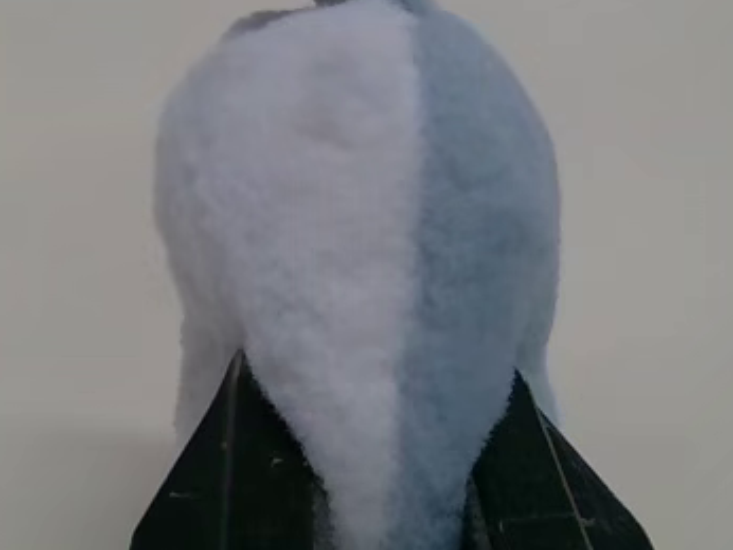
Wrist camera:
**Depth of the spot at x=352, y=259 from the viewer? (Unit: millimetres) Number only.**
70

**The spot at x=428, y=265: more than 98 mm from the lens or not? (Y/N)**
N

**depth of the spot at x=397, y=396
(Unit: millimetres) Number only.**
65

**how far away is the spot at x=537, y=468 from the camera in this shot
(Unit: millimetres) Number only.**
66

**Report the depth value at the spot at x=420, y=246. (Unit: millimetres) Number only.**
70

